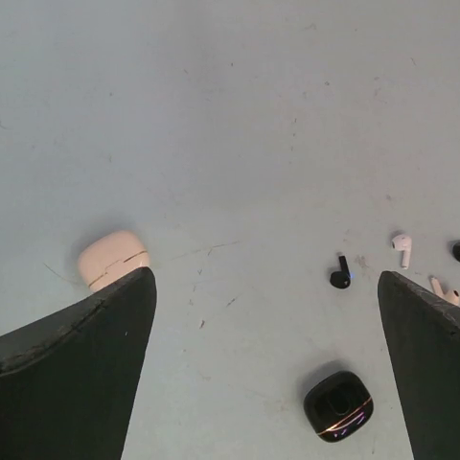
> how far ahead of the gripper tips is the beige case seen at column 112, row 259 along its axis
1: 11 centimetres
2: 3 centimetres
3: 6 centimetres
1
> Would a 3 centimetres advance of the TCP along its approach vector fall short of the black charging case seen at column 337, row 405?
1: No
2: Yes
1
> Relative to the gripper, how far over to the left or right is the beige case seen at column 112, row 259?
1: left: 13 centimetres
2: right: 13 centimetres
1
